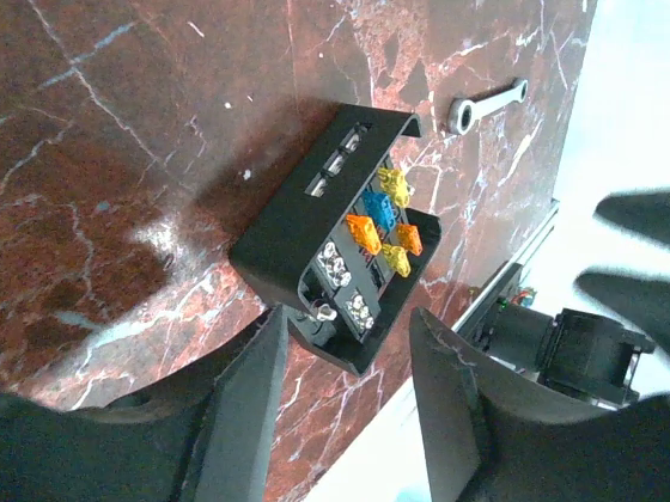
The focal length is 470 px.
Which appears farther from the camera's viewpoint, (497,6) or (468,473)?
(497,6)

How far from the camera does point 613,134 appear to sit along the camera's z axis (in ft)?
1.934

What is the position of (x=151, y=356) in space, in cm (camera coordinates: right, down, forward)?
(-5.9, 3.4, 15.1)

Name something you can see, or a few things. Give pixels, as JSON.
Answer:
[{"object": "fuse box", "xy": [348, 225]}]

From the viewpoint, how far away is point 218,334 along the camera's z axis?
17.4cm

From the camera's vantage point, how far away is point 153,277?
0.143 m

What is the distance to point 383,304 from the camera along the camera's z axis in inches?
8.97

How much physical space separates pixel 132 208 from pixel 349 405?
20.2 cm

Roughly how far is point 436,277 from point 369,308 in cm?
14.8

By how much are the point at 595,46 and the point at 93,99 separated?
2.019ft

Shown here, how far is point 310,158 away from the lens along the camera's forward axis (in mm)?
180

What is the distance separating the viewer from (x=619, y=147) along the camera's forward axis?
59.3cm

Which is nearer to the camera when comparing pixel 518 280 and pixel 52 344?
pixel 52 344

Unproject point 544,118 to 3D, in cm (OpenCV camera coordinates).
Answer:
(21.9, -13.8, 47.9)

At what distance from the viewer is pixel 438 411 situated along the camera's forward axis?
0.320ft

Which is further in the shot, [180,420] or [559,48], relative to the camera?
[559,48]

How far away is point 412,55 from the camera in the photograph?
0.750 feet

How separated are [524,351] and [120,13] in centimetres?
44.1
